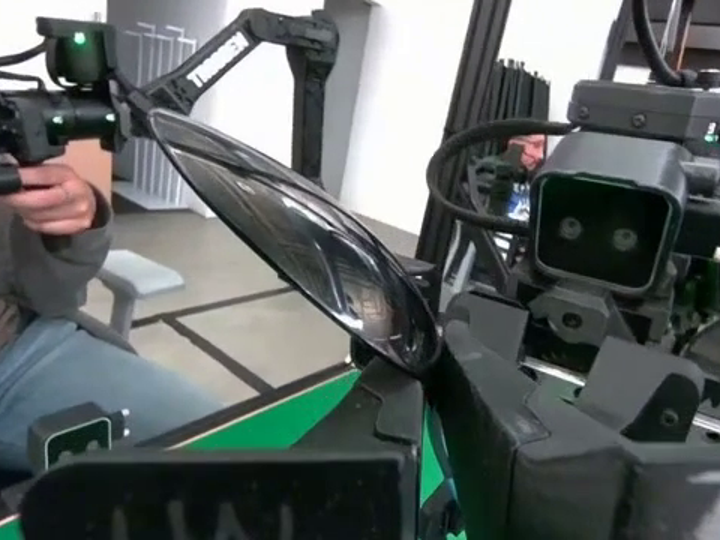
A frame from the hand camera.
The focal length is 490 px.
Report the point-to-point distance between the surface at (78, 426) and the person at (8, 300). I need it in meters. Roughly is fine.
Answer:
Roughly 0.45 meters in a straight line.
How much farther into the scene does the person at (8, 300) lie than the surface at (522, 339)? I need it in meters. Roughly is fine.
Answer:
Just about 0.53 meters.
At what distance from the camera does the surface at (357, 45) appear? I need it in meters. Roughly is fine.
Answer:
The depth is 4.11 meters.
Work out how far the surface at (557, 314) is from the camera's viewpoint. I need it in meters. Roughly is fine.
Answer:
Close to 0.18 meters.
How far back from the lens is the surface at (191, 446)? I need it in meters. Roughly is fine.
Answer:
It's about 0.44 meters away.
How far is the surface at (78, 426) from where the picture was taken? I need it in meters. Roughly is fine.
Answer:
Approximately 0.37 meters.
